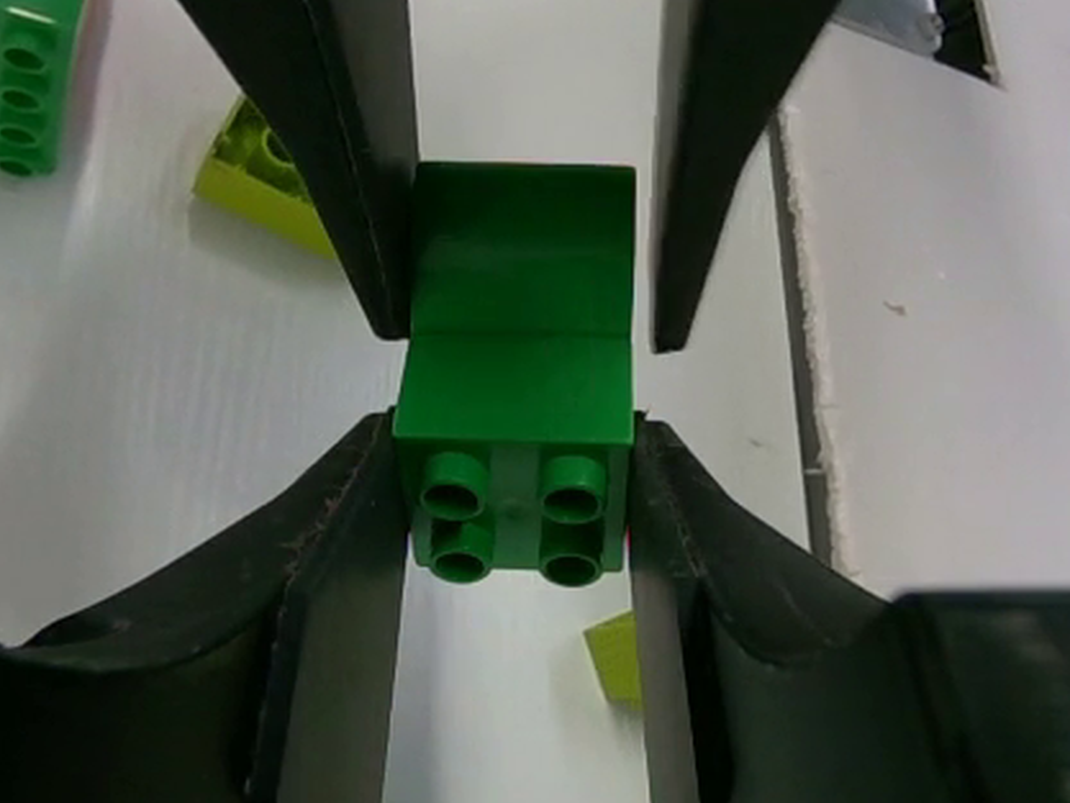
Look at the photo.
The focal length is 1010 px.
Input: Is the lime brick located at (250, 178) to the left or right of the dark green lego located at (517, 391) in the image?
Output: left
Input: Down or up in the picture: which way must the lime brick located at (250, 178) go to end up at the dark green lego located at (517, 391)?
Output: down
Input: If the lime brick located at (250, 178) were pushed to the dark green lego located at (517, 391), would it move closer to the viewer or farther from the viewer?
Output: closer
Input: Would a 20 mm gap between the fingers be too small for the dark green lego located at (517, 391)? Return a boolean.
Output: true
